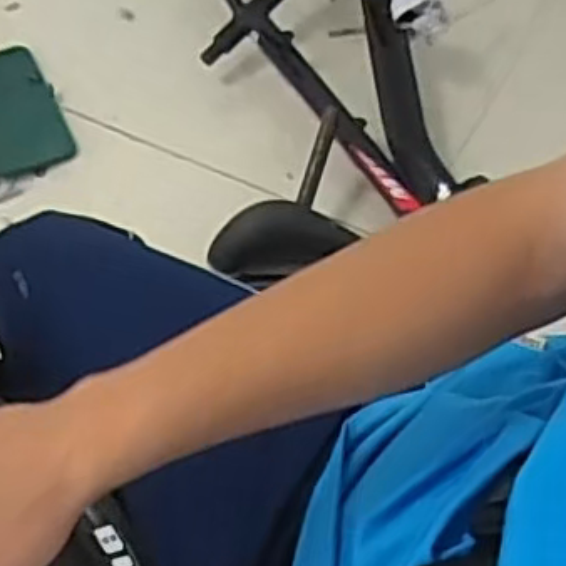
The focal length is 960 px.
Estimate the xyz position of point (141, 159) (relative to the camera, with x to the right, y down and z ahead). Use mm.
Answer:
(-197, -170, 1366)

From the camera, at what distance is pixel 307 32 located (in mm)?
1537

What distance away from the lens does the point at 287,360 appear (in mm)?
405

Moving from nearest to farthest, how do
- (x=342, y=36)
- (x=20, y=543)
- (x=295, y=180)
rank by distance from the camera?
(x=20, y=543), (x=295, y=180), (x=342, y=36)

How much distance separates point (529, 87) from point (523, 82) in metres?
0.012

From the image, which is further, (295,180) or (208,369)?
(295,180)

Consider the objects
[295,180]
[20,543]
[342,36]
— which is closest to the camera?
[20,543]

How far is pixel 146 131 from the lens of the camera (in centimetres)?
140.8

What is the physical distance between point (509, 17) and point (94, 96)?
61.1 cm

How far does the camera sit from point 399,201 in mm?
1246

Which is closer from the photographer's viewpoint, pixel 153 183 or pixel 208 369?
pixel 208 369

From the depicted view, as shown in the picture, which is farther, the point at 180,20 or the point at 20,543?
the point at 180,20

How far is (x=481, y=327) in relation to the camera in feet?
1.373

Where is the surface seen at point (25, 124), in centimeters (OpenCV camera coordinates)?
(-36.8, -22.5, 141.0)

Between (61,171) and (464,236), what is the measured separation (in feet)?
3.451

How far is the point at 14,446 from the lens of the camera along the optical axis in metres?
0.376

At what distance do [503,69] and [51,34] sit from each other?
0.681m

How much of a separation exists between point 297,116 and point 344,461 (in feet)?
3.184

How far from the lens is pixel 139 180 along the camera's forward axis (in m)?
1.346

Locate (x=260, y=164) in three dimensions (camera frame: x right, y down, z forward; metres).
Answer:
(-0.032, -0.168, 1.404)

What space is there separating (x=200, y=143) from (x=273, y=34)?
18.2cm

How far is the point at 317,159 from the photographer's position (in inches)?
47.37

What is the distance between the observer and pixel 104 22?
5.019 feet
